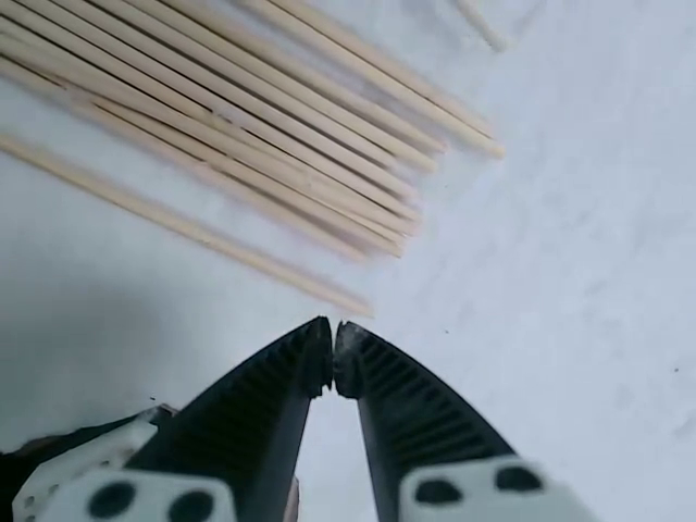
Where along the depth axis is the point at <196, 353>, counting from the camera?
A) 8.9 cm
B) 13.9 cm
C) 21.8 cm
C) 21.8 cm
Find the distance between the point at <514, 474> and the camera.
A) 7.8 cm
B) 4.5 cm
A) 7.8 cm
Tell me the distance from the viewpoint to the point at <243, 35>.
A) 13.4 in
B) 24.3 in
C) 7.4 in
C) 7.4 in
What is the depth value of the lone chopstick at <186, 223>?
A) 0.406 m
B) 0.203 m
B) 0.203 m
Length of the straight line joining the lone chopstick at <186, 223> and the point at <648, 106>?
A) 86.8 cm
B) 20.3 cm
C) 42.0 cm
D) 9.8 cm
B) 20.3 cm
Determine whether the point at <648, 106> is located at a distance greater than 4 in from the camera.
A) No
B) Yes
B) Yes
